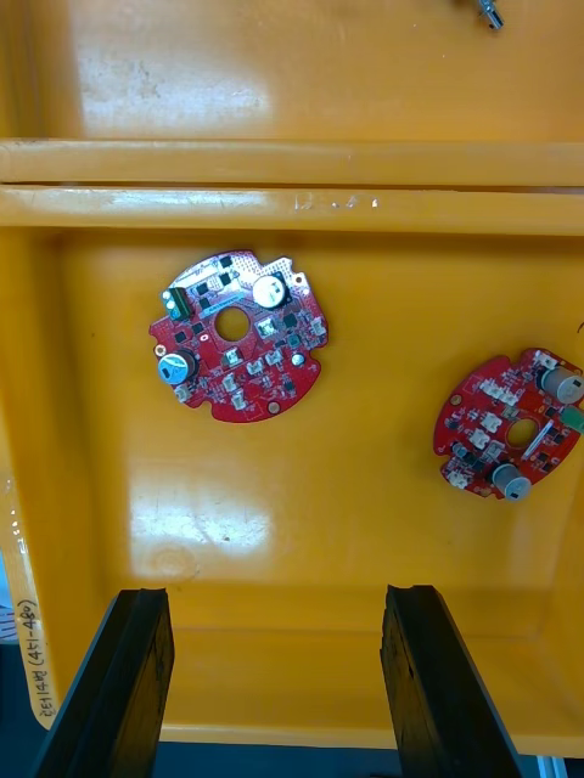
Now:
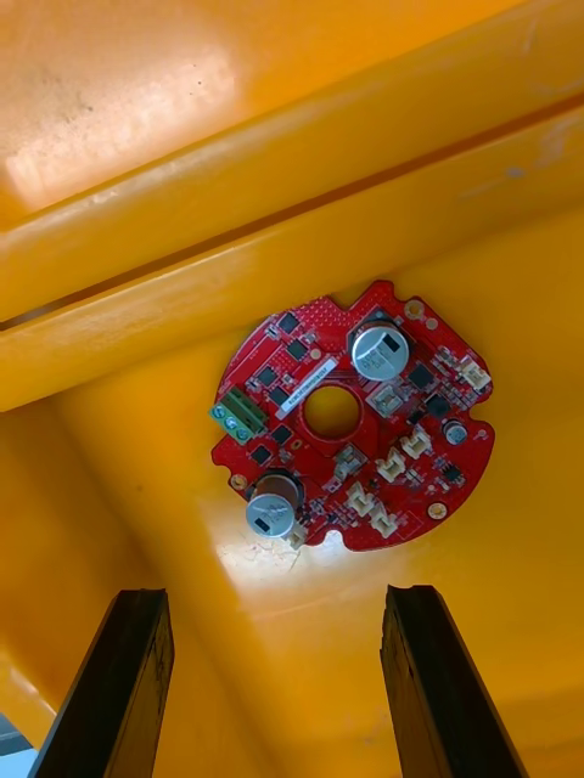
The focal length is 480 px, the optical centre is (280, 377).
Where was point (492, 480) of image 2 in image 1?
[315, 408]
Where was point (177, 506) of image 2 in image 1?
[113, 357]
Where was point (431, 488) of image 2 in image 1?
[274, 391]
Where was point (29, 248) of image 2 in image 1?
[114, 153]
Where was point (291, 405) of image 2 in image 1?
[210, 312]
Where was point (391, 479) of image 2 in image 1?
[252, 375]
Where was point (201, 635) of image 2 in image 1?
[91, 461]
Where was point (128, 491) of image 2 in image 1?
[84, 335]
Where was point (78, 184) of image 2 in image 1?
[134, 133]
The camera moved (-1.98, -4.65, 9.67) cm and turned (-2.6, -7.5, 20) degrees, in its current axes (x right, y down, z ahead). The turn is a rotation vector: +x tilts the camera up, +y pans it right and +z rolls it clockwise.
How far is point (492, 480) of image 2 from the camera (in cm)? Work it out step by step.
Same point in image 1: (315, 408)
Lens distortion: small
With the camera's turn undone = (315, 408) rotated by (2.6, 7.5, -20) degrees = (383, 362)
Shift in y = 362 - 480 = -118 px
Pixels from centre = 362 - 377 = -15 px
Depth = (focal length * move down - pixels from centre * move ahead) / shift = (480 * (-4.65) - (-15) * 9.67) / (-118) = (-2232 - (-145.05)) / (-118) = -2086.95 / (-118) = 17.7 cm
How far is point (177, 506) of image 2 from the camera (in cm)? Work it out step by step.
Same point in image 1: (113, 357)
Lens distortion: small
With the camera's turn undone = (113, 357) rotated by (2.6, 7.5, -20) degrees = (179, 382)
Shift in y = 382 - 506 = -124 px
Pixels from centre = 382 - 377 = 5 px
Depth = (focal length * move down - pixels from centre * move ahead) / shift = (480 * (-4.65) - 5 * 9.67) / (-124) = (-2232 - 48.35) / (-124) = -2280.35 / (-124) = 18.4 cm
